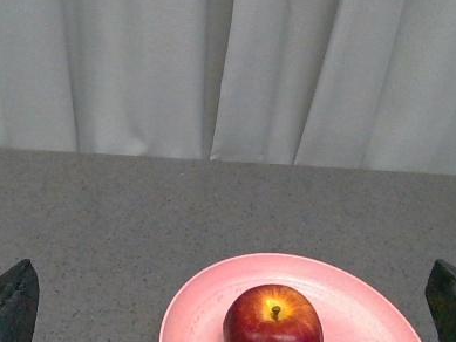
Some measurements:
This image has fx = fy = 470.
- The apple — left of the gripper or not? True or false?
- false
- Suppose you drive the end effector forward by 24 centimeters. Would you still come up short of the apple? True or false?
- false
